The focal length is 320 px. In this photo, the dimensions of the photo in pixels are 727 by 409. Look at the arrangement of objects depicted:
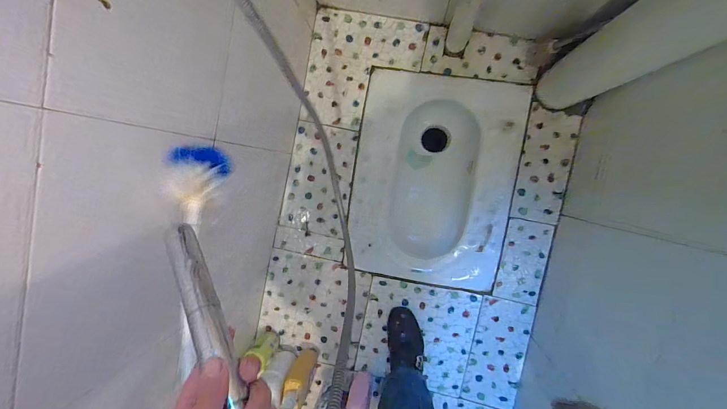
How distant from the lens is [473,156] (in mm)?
883

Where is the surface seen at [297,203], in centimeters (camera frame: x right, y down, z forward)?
(-18.6, -0.4, 90.6)

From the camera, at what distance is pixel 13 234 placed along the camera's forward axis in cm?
27.0

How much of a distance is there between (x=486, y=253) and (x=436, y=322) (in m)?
0.236

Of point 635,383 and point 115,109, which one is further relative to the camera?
point 635,383

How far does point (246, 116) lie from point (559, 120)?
0.735 metres

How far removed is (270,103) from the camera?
0.704m

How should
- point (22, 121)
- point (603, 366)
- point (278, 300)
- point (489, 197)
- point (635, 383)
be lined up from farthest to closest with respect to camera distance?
1. point (278, 300)
2. point (489, 197)
3. point (603, 366)
4. point (635, 383)
5. point (22, 121)

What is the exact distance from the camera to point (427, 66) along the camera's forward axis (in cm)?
82.9

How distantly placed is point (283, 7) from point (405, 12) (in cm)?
31.8

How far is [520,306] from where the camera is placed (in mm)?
848

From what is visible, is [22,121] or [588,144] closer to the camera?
[22,121]

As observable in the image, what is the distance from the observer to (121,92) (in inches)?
13.35

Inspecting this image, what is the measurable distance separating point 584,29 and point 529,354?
2.592ft

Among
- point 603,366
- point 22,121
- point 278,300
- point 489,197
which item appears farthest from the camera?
point 278,300

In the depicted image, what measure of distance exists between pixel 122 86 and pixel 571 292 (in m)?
0.886

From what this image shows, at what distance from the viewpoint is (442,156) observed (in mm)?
956

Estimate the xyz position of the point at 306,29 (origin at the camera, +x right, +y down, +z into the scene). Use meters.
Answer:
(-0.145, -0.443, 0.810)

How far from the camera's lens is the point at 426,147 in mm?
1002

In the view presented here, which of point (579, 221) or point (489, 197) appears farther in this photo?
point (489, 197)

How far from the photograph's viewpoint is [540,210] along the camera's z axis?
811 mm

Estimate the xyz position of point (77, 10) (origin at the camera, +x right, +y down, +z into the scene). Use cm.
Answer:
(-25.0, -17.0, 28.0)

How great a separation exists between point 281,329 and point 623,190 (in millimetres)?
905
